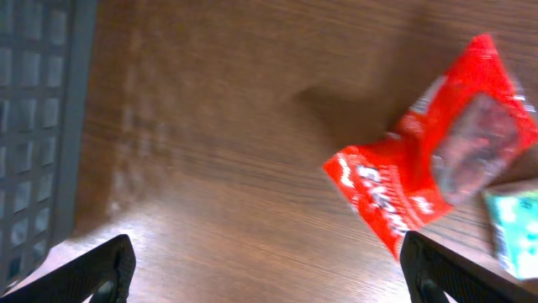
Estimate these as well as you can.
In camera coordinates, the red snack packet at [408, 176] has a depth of 198 mm.
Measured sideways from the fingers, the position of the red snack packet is 101 mm to the right.
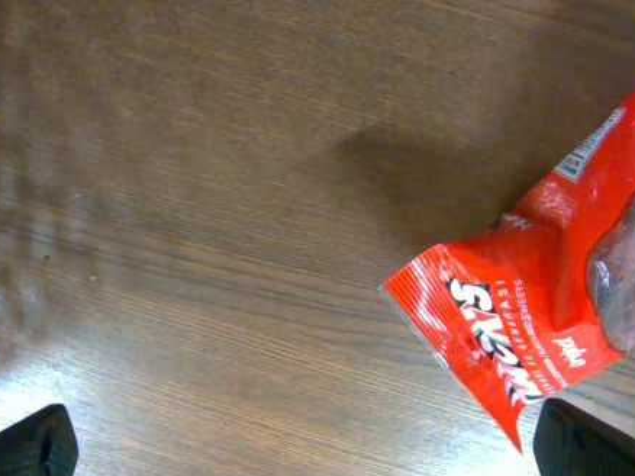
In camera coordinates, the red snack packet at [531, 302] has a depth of 181 mm.
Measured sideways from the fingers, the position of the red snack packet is 87 mm to the right.
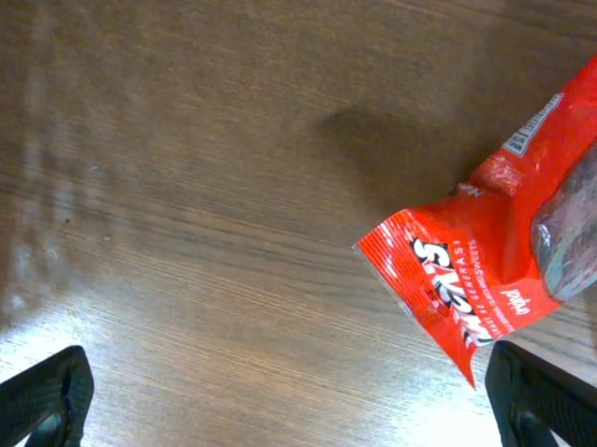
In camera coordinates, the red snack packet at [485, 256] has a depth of 181 mm.
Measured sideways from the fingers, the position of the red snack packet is 88 mm to the right.
